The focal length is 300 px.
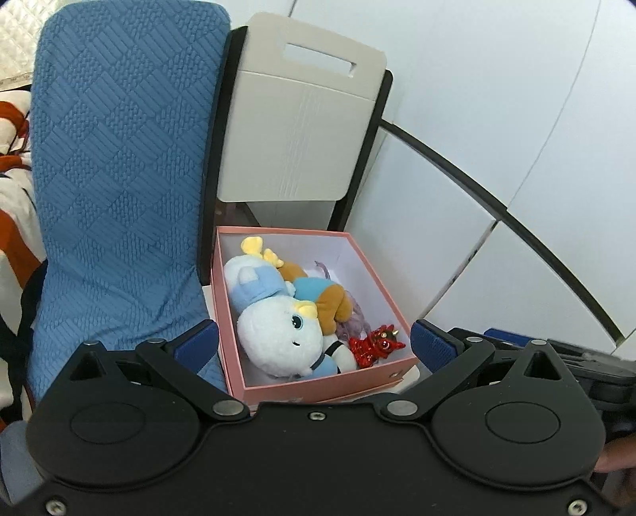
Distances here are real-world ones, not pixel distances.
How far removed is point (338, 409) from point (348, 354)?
0.48 m

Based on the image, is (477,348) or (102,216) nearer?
(477,348)

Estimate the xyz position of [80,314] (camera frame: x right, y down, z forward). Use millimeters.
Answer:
(-459, 121, 425)

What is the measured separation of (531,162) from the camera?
42.0 centimetres

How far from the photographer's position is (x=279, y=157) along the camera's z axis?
0.56 m

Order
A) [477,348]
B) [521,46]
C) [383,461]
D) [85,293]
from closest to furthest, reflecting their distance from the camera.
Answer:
1. [383,461]
2. [477,348]
3. [521,46]
4. [85,293]

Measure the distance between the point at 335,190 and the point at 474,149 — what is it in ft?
1.07

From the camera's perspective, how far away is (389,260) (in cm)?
72.2

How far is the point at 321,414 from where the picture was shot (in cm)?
5.9

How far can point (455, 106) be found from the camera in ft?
1.68

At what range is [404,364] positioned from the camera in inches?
18.60

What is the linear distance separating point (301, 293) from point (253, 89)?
14.67 inches

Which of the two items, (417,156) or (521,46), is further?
(417,156)

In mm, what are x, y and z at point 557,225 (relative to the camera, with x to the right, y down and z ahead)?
(425, -47, 400)

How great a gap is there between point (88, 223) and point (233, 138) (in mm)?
328

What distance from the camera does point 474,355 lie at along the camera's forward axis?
8.0cm

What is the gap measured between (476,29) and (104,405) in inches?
28.59

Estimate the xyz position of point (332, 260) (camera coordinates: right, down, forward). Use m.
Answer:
(0.032, 0.021, 0.736)

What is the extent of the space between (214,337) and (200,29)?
47.6cm

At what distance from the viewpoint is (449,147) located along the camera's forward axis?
545 mm

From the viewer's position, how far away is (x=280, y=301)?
44.2 centimetres

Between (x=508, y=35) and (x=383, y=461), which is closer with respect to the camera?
(x=383, y=461)

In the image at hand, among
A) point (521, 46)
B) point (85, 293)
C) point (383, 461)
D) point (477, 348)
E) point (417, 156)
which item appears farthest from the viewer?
point (417, 156)
